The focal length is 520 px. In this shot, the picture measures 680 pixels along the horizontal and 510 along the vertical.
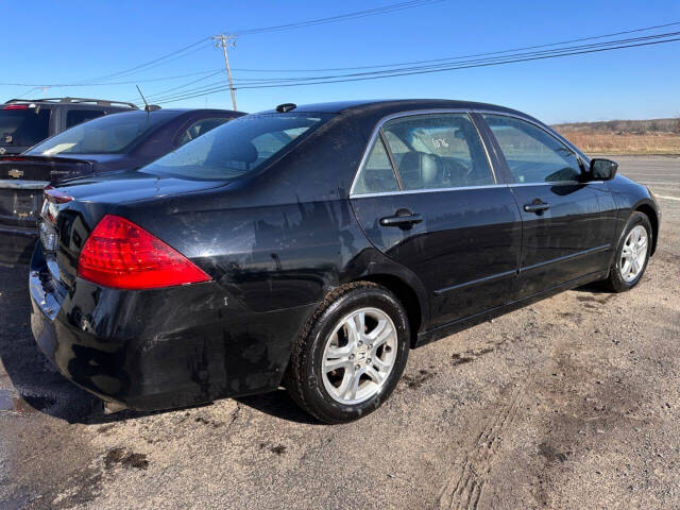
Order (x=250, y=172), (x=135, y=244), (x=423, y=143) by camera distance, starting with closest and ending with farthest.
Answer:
(x=135, y=244), (x=250, y=172), (x=423, y=143)

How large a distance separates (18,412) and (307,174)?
199 centimetres

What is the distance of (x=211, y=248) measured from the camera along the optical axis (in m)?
2.11

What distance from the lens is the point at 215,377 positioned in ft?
7.32

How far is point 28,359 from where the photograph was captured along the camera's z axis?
3387mm

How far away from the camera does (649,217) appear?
477cm

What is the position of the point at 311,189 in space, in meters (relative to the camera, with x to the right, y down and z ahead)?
(-0.13, -0.31, 2.45)

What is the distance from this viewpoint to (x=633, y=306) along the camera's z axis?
4293 millimetres

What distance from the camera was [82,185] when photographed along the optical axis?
2586mm

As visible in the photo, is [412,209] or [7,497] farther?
[412,209]

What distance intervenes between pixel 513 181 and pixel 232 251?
208 centimetres

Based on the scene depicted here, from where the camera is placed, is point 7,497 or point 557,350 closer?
point 7,497

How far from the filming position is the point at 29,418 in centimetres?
271

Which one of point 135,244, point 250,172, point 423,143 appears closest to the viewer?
point 135,244

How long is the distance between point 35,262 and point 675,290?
16.5ft

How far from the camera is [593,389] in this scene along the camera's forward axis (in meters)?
2.97

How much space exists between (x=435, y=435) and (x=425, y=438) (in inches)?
2.3

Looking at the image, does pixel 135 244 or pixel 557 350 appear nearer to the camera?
pixel 135 244

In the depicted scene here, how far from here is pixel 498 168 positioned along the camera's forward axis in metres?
3.36

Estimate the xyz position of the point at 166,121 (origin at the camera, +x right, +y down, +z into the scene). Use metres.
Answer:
(-1.61, -1.23, 4.84)

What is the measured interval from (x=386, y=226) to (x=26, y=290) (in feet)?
12.3

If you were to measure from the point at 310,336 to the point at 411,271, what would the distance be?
2.23ft

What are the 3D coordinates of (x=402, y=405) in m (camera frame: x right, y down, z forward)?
(0.34, 0.82, 2.83)
